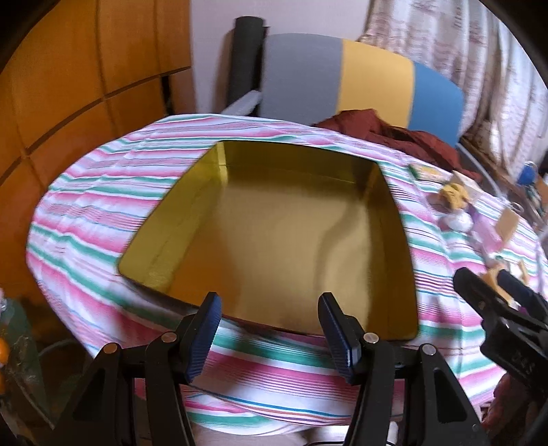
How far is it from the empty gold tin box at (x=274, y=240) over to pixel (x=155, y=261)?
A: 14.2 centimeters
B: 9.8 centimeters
A
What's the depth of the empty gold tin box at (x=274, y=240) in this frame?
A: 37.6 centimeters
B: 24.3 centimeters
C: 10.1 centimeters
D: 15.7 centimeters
B
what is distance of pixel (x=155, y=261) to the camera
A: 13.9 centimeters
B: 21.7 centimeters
B
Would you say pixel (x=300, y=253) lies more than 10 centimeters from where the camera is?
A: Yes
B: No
A
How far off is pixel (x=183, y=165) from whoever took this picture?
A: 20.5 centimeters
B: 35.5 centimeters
B
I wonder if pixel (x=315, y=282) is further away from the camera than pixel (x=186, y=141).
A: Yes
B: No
B
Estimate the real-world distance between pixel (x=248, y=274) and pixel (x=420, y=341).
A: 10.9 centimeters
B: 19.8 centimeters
B
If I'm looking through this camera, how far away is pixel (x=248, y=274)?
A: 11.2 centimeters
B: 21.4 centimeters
B
